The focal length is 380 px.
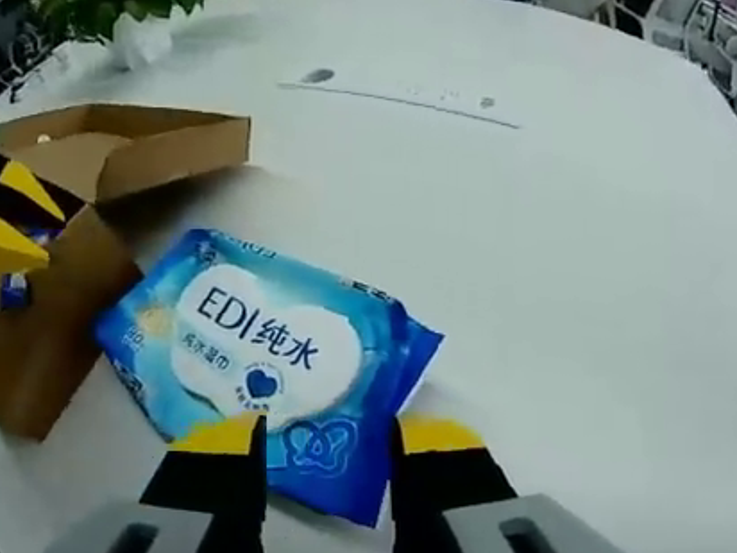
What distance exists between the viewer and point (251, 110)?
1.280 ft

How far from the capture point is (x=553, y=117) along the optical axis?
1.153 feet

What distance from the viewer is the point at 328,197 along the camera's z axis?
29.3 centimetres

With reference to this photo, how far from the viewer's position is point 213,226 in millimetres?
283

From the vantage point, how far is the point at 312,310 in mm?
186

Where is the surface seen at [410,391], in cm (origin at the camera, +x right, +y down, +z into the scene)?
(1.9, 5.0, 16.0)

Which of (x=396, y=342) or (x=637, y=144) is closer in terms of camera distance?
(x=396, y=342)

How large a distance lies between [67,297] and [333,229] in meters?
0.19

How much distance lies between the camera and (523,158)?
311 millimetres

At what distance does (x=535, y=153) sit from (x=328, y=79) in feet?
0.87

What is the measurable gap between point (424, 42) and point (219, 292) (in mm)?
493

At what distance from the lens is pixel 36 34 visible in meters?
2.96

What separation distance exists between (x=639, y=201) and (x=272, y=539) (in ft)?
1.23

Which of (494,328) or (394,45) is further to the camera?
(394,45)

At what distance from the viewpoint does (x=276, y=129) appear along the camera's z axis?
360 millimetres

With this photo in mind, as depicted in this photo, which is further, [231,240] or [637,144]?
[637,144]

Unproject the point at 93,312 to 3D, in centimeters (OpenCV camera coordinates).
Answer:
(-18.0, 2.7, 20.1)
